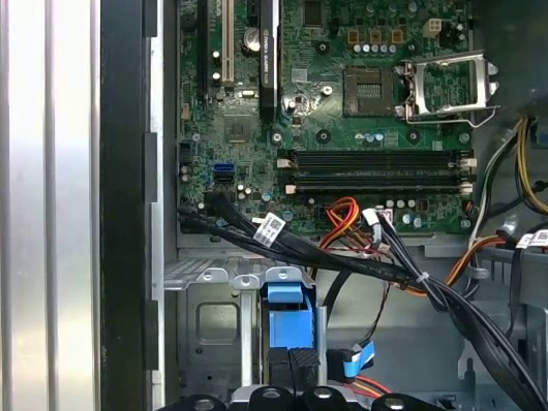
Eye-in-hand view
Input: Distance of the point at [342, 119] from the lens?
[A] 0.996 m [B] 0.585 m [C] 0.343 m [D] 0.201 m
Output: [C] 0.343 m
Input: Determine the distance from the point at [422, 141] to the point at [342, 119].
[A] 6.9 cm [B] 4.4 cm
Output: [A] 6.9 cm
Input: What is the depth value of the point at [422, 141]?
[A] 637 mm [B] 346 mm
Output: [B] 346 mm
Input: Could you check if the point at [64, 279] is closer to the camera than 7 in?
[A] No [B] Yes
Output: [A] No
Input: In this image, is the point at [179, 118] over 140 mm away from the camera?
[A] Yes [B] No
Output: [A] Yes
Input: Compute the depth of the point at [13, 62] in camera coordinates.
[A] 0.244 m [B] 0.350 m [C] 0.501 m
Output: [B] 0.350 m
